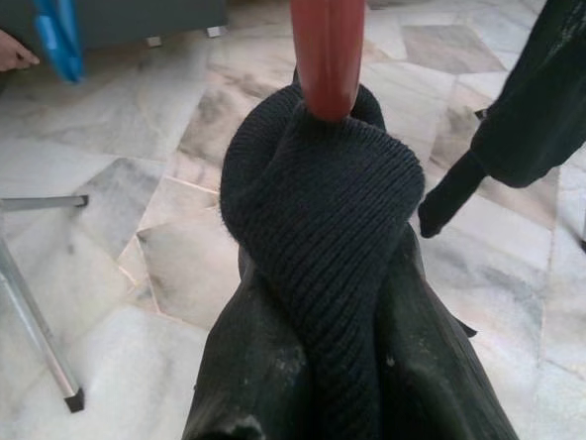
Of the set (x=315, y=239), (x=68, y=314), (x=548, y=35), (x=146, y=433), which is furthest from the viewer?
(x=68, y=314)

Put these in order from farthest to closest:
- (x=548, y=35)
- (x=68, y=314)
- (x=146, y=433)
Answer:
(x=68, y=314) → (x=146, y=433) → (x=548, y=35)

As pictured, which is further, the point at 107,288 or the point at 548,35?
the point at 107,288

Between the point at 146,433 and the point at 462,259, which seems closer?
the point at 146,433

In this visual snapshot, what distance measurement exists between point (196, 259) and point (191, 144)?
33.6cm

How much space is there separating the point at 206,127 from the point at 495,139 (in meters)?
0.761

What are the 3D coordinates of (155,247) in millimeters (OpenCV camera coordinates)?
(-300, 60, 879)

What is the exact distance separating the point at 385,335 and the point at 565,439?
0.850 m

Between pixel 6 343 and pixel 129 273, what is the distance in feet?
0.831

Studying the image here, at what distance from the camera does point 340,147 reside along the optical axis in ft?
0.215

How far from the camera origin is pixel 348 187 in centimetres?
6.3

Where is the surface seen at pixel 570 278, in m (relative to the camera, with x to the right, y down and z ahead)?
(0.582, 0.123, 0.834)

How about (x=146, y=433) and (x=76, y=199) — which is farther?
(x=76, y=199)

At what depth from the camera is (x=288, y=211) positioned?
62 mm

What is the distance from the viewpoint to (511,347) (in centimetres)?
76.2

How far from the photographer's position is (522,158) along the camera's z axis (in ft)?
1.608

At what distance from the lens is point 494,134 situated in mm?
502

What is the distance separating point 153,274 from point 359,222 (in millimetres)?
848

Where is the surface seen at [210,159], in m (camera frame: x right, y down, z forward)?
(-0.208, -0.153, 1.012)

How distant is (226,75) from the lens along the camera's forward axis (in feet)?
3.880

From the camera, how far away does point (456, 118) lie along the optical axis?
108.1 centimetres

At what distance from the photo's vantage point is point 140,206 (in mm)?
936

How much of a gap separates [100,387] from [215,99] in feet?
2.525
